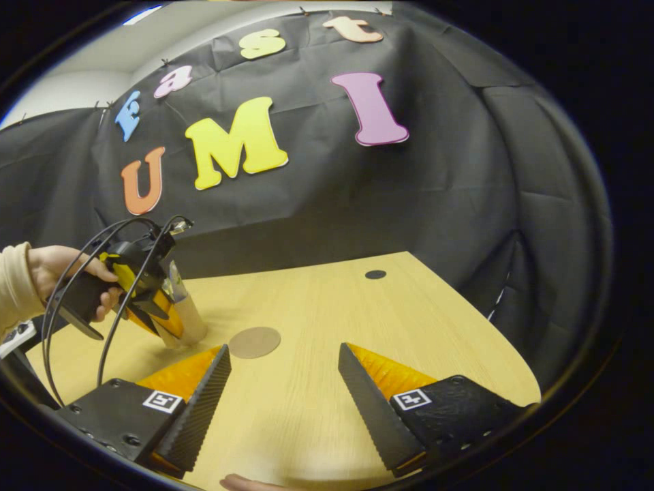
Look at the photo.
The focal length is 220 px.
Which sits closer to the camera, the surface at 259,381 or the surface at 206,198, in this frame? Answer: the surface at 259,381
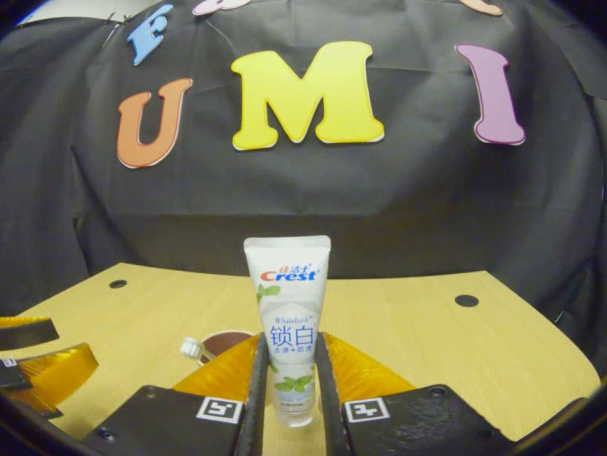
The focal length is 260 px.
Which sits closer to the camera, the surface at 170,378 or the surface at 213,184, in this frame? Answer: the surface at 170,378
